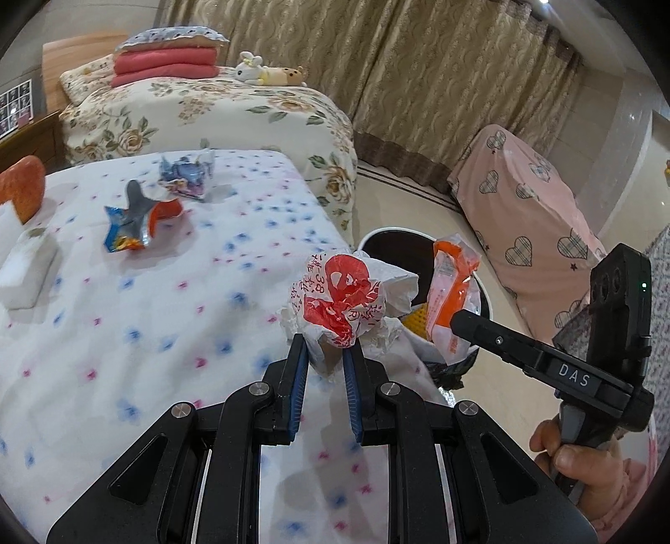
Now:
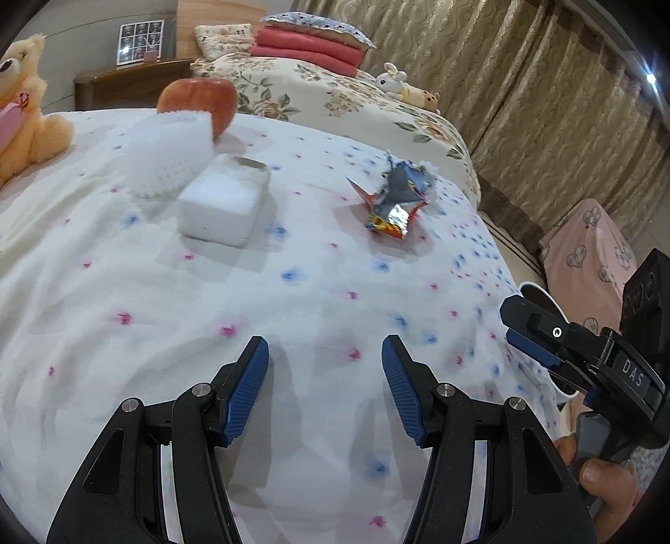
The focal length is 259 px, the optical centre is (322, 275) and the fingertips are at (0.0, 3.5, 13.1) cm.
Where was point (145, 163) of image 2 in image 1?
out of view
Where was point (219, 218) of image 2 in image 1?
[11, 292]
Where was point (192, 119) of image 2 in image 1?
[2, 211]
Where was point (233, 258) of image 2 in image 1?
[30, 317]
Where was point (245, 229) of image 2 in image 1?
[28, 293]
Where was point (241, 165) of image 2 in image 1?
[30, 238]
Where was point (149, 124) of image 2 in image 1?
out of view
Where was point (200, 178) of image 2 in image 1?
[6, 263]
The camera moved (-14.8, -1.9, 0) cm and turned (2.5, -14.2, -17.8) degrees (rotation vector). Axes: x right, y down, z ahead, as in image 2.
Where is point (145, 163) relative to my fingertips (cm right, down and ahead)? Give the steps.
Match in image 1: out of view, so can't triangulate
Depth ≈ 14.3 cm
Right of the camera ≈ -12.9 cm
Down from the camera ≈ -8.2 cm
From the fingertips = (right, down, depth) − fingertips = (-12.9, -8.2, 14.3) − (0.0, 3.5, 13.1) = (-12.9, -11.7, 1.2) cm
Between the fingers? no
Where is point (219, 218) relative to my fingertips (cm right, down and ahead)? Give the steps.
Match in image 1: (11, 292)
Lens distortion: too large to triangulate
Depth ≈ 14.2 cm
Right of the camera ≈ -6.1 cm
Down from the camera ≈ -3.3 cm
From the fingertips = (right, down, depth) − fingertips = (-6.1, -3.3, 14.2) − (0.0, 3.5, 13.1) = (-6.1, -6.8, 1.1) cm
Between the fingers? no
